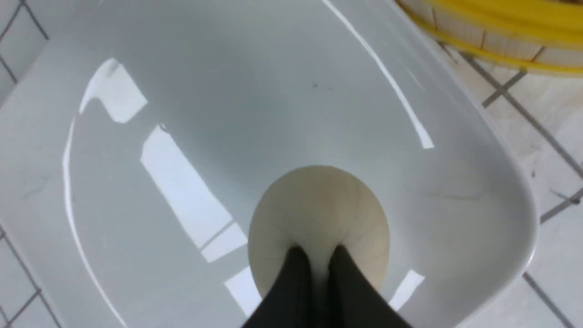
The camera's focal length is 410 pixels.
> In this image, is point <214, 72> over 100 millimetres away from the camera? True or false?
True
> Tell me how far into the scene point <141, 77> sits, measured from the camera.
Point <141, 77> sits about 22.9 centimetres away.
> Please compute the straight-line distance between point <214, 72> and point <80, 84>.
approx 9.1 centimetres
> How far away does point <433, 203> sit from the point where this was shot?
It's 17.0 centimetres away.
